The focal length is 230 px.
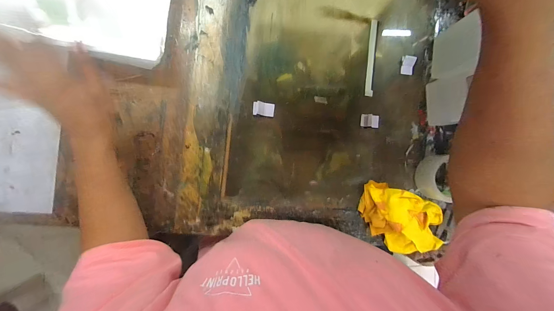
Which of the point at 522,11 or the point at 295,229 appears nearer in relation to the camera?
the point at 522,11

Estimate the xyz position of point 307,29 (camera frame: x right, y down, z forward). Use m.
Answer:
(0.064, -0.268, 0.499)

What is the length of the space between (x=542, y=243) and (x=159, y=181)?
54.7 cm

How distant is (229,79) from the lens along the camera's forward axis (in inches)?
18.88

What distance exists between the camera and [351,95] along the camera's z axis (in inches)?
19.77

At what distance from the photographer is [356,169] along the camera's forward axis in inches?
20.17

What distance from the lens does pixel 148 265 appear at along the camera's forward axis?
0.339 meters

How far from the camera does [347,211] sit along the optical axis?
0.506 meters

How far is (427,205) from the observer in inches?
19.54

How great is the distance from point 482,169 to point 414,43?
0.379m

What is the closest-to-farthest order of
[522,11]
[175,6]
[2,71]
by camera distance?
[522,11]
[2,71]
[175,6]

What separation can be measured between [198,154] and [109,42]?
0.800 feet

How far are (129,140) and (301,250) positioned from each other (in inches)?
15.03

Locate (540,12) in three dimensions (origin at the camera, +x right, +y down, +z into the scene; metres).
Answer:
(0.201, -0.109, 0.179)

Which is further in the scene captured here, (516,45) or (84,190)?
(84,190)

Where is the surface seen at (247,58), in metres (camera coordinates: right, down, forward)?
(-0.061, -0.203, 0.486)

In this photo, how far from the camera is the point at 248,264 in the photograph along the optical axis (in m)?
0.291

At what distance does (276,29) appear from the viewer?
19.44 inches

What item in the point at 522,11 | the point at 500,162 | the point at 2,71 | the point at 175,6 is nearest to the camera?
the point at 522,11

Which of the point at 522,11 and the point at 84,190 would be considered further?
the point at 84,190

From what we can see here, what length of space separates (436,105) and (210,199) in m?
0.524

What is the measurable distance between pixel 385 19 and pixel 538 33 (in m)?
0.397

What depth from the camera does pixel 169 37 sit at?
462 mm
